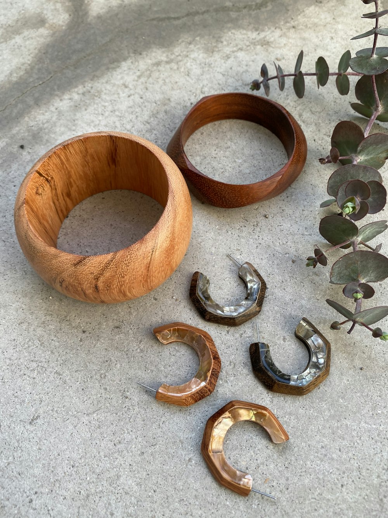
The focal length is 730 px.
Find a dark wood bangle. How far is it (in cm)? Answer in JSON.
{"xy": [245, 113], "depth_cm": 44.5}
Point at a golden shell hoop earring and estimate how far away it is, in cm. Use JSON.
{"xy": [218, 437], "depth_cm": 34.4}
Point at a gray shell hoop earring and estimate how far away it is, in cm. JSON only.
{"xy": [291, 379], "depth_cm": 35.7}
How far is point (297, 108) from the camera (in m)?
0.453
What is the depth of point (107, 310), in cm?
38.2
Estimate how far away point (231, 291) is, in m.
0.386
